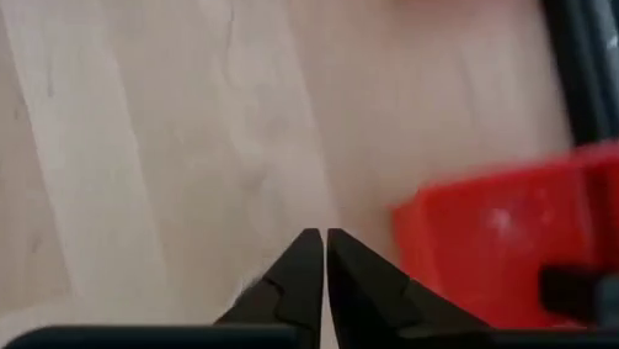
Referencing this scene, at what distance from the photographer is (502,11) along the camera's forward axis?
0.24 meters

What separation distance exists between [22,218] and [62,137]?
0.04 metres

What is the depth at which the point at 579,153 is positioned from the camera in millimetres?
248

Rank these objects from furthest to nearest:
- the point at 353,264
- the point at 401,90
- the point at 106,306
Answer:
the point at 401,90, the point at 106,306, the point at 353,264

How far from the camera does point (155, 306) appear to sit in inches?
7.53

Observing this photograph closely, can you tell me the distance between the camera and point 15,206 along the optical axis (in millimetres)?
180

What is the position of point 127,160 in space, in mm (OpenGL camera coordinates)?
(-90, 7, -192)

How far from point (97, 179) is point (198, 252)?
6.1cm

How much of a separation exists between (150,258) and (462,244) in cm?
16.7

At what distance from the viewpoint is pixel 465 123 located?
0.766 ft

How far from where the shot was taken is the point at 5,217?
0.18 m

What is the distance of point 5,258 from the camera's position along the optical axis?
0.583 feet

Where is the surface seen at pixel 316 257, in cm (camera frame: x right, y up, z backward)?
(0.1, -1.8, -8.6)

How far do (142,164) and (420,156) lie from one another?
149 millimetres

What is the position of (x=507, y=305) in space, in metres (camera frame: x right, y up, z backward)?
(0.112, -0.074, -0.232)

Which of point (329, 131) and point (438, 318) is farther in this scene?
point (329, 131)

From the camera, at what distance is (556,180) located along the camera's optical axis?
24.2 centimetres

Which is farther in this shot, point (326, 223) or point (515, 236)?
point (515, 236)

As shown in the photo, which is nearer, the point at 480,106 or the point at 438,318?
the point at 438,318

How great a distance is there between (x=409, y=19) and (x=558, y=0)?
0.09 m

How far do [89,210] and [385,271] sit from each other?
0.16 metres

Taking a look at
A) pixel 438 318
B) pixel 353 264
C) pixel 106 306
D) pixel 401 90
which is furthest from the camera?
pixel 401 90

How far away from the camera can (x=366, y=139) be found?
22.0cm
